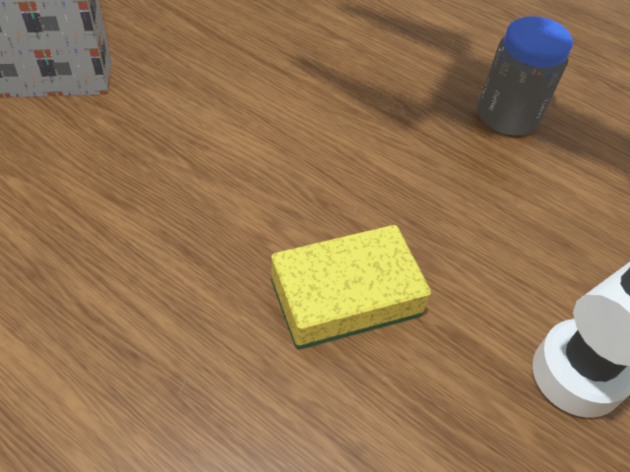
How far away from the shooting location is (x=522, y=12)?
2.711 ft

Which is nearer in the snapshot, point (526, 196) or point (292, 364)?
point (292, 364)

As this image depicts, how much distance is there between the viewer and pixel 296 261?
53.6 cm

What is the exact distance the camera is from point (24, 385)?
494mm

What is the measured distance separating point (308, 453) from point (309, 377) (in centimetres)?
6.0

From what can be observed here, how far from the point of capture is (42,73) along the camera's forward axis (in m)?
0.659

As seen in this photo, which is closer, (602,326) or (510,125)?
(602,326)

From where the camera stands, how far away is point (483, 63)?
0.762m

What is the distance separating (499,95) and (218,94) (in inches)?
11.23

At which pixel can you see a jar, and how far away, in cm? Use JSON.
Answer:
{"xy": [524, 75], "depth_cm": 62.8}

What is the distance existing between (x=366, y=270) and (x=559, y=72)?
0.276 meters

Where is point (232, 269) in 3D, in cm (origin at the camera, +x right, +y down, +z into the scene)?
(-7.1, 2.9, 57.1)

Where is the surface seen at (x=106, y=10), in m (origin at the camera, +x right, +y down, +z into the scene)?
(-0.245, -0.266, 0.777)

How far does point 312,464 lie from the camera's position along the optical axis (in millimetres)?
476

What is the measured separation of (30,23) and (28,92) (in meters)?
0.087

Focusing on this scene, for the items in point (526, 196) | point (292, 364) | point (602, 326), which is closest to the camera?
point (602, 326)

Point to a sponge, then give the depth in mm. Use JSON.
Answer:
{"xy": [347, 286], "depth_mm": 525}

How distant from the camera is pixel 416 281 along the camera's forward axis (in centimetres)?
53.2

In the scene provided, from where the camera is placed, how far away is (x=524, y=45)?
617 millimetres
